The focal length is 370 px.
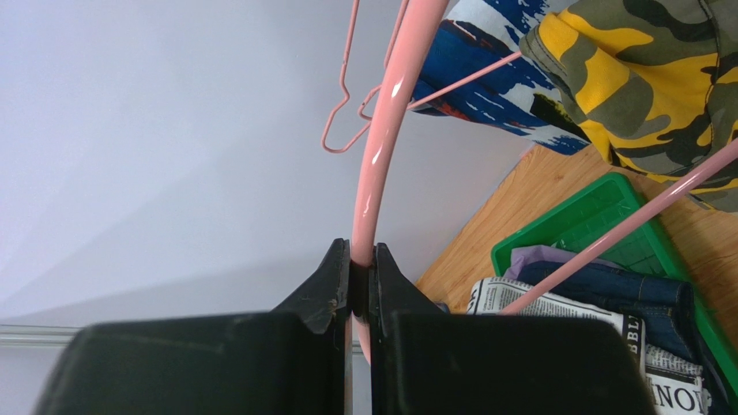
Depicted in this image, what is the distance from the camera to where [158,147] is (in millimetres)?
569

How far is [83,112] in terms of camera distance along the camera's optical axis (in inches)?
20.08

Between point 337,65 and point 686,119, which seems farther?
point 337,65

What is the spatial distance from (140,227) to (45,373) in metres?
0.43

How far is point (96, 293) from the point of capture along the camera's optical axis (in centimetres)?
76.4

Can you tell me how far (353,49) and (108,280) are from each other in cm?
66.6

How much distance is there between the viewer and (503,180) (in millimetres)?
751

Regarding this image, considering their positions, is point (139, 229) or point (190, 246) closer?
point (139, 229)

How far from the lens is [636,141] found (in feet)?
0.85

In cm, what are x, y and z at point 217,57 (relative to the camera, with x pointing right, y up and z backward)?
(-19.7, 19.9, -49.6)

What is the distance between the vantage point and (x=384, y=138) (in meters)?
0.09

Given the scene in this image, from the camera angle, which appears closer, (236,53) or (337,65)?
(236,53)

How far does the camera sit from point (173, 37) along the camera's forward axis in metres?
0.47

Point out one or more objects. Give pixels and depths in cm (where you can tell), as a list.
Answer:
- green tray (589, 216): 56.0 cm
- pink hanger (383, 147)

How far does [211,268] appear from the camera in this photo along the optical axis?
77.8 cm

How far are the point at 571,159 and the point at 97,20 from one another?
0.70 metres

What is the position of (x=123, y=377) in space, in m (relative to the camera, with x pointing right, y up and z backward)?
(-0.021, -0.015, -0.031)

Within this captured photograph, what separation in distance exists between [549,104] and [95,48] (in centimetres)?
53.8
